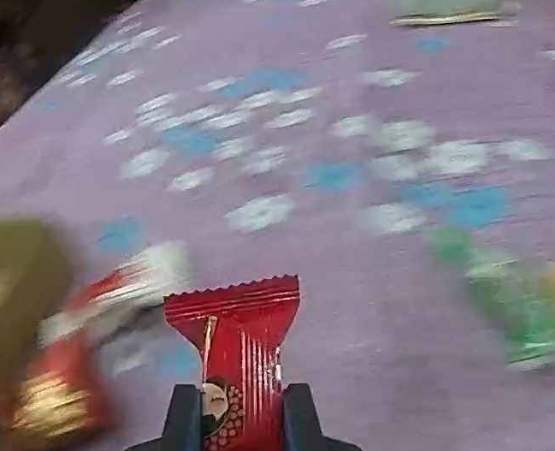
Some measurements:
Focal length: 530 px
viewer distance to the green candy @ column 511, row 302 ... 6.8 inches
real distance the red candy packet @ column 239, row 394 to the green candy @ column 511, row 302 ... 4.4 inches
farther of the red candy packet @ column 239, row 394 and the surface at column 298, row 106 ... the surface at column 298, row 106
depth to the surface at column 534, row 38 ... 12.1 inches
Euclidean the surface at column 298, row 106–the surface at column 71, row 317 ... 7.3 inches
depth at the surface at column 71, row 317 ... 9.3 inches
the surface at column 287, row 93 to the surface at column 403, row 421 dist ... 9.3 inches
